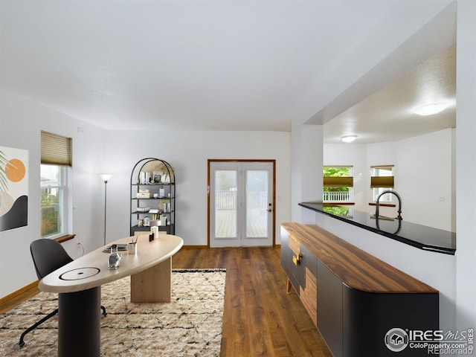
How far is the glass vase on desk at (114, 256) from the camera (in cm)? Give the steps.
Opposite edges: (116, 244), (112, 269)
Actual size ≈ 21.2 cm
Apparent size = √((116 − 112)² + (269 − 244)²) = 25 px
Focal length ≈ 250 px
Distance from the camera = focal length × actual size ÷ apparent size = 250 × 21.2 ÷ 25 = 212.0 cm
